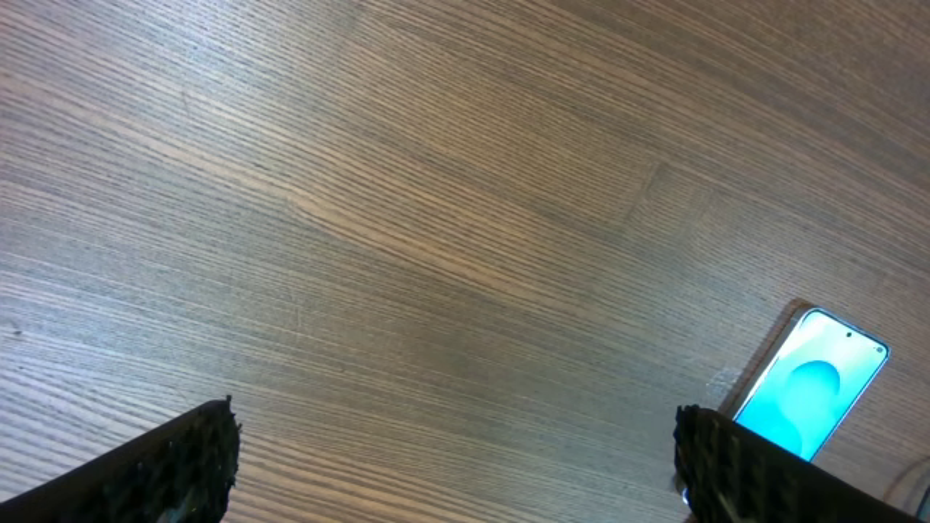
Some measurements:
depth to the phone at (829,358):
0.283 meters
side shift to align with the phone at (829,358):
0.221 meters to the right
